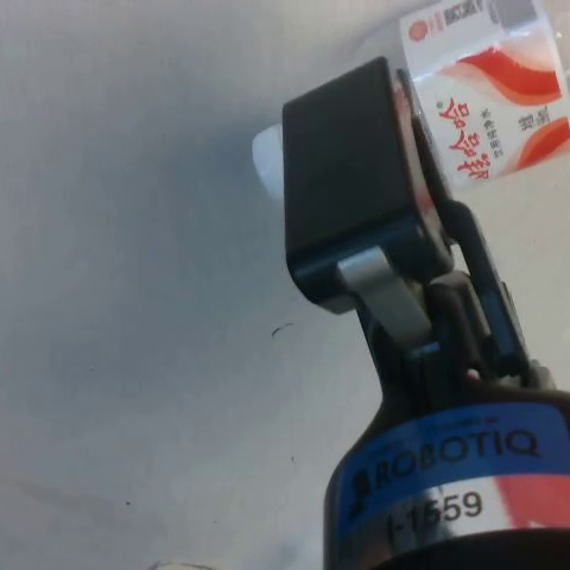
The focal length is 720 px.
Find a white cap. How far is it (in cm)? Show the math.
Location: (268, 143)
Edge pixels: (268, 128), (268, 195)
Size in the image = 195 - 128 = 67 px
True size ~ 2.7 cm
Distance = focal length * true size / size in the image = 720 * 2.7 / 67 = 29.0 cm
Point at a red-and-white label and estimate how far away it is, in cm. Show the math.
Location: (485, 70)
Edge pixels: (420, 105), (558, 61)
Size in the image = sqrt((558 - 420)**2 + (105 - 61)**2) = 145 px
True size ~ 4.8 cm
Distance = focal length * true size / size in the image = 720 * 4.8 / 145 = 23.8 cm
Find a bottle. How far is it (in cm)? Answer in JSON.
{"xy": [521, 82], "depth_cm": 24.9}
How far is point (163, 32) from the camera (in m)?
0.29
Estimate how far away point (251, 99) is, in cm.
31.4
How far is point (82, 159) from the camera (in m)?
0.33
